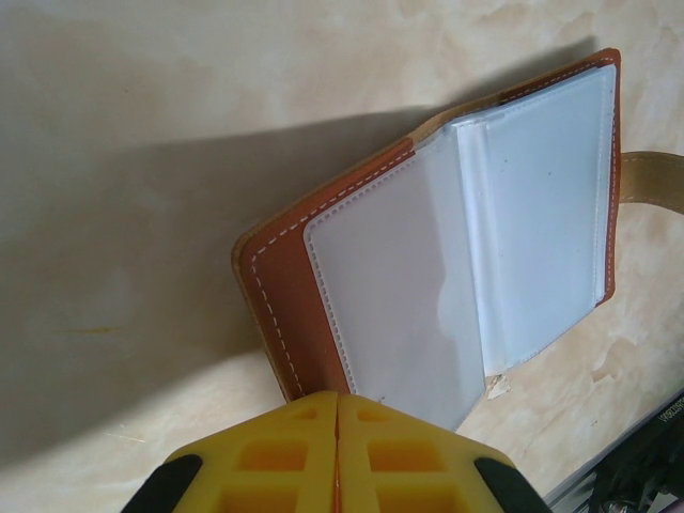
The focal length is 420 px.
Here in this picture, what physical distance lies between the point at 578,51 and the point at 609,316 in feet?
0.468

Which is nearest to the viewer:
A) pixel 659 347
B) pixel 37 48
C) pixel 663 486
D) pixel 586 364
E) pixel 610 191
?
pixel 37 48

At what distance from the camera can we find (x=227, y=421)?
111 mm

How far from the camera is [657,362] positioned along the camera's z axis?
28.7cm

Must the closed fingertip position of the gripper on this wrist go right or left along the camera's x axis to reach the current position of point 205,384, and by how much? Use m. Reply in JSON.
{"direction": "left", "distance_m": 0.033}

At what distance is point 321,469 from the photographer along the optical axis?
6.0 centimetres

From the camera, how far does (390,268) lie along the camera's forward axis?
0.351 ft

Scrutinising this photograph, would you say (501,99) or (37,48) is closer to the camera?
(37,48)

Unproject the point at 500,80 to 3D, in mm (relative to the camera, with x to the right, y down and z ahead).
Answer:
(52, -56, 130)

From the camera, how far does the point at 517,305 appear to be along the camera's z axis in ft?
0.485

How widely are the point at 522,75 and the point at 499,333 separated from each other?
8.7 cm

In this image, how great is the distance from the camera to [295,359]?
91mm

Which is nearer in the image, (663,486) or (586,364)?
(586,364)

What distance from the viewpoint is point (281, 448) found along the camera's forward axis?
0.233 ft

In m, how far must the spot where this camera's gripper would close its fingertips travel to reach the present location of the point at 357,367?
0.014

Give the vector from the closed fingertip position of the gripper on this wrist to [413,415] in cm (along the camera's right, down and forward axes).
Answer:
(2.2, 1.2, 3.1)

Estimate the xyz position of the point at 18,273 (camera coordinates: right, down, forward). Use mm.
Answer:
(-59, 2, 77)

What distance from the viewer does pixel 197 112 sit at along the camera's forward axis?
86 mm

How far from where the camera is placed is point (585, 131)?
0.459 ft

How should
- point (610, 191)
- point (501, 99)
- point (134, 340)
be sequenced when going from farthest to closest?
point (610, 191), point (501, 99), point (134, 340)

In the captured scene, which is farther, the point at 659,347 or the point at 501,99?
the point at 659,347

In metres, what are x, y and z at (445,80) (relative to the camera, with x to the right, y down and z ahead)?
(0.031, -0.051, 0.119)

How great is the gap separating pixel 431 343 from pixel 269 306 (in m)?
0.059

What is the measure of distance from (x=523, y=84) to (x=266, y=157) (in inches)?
3.20

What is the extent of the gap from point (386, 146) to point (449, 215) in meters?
0.026

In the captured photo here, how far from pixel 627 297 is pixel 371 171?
0.677ft

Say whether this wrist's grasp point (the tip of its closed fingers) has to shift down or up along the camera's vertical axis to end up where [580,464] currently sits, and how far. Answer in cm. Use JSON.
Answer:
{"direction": "down", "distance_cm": 9.5}
